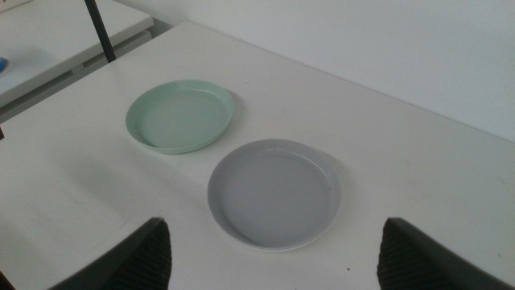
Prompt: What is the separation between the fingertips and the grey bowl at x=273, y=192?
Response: Roughly 0.403 m.

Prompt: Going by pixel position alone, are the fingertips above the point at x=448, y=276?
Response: Yes.

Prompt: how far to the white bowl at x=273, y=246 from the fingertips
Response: The gap is 0.359 m.

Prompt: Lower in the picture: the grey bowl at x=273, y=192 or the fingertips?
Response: The fingertips are lower in the picture.

